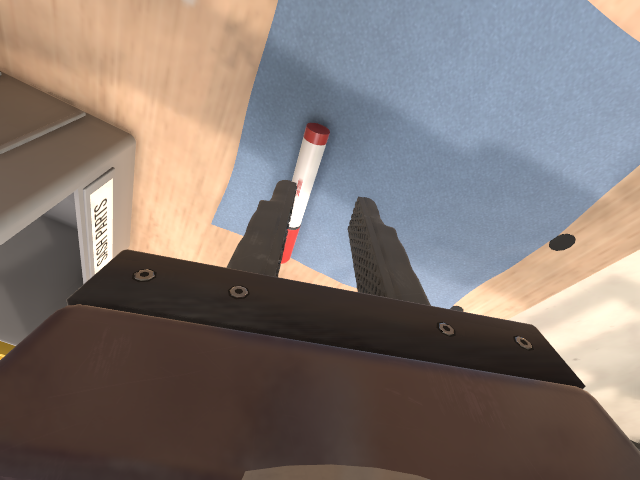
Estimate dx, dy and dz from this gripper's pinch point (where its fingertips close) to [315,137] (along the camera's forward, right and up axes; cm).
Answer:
(2.0, -0.5, 5.0)

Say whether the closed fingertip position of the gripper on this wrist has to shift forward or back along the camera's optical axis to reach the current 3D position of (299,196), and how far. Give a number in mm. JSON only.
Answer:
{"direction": "forward", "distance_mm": 53}

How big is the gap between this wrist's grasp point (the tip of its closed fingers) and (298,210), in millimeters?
65

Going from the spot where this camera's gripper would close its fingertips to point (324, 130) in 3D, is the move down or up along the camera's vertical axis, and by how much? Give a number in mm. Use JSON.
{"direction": "up", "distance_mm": 56}

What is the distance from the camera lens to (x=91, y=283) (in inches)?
2.40

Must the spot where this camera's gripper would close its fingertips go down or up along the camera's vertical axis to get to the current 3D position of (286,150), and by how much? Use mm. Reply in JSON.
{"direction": "up", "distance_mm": 49}

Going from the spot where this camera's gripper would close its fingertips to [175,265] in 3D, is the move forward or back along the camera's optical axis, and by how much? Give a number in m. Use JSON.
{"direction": "back", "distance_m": 0.113}

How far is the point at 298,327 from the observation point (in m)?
0.063

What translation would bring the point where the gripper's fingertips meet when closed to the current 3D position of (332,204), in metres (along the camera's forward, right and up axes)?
(0.073, 0.009, 0.010)

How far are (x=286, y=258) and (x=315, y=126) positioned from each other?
0.126 meters

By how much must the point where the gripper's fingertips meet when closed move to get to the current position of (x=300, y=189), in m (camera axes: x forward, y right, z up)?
(0.048, -0.017, 0.019)

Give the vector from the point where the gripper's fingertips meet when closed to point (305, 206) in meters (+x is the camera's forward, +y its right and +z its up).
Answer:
(0.064, -0.014, 0.008)

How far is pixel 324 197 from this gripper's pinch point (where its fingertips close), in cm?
7.2

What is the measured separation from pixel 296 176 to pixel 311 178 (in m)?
0.012

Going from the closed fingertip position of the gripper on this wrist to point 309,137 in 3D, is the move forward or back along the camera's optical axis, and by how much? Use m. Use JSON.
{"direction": "forward", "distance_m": 0.021}

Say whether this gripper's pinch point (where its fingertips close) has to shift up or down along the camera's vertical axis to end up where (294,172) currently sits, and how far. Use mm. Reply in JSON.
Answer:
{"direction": "up", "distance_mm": 32}

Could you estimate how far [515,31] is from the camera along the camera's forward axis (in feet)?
0.547

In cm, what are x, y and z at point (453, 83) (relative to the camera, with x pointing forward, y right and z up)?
(18.7, 8.3, 9.7)

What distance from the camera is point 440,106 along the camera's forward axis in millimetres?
196
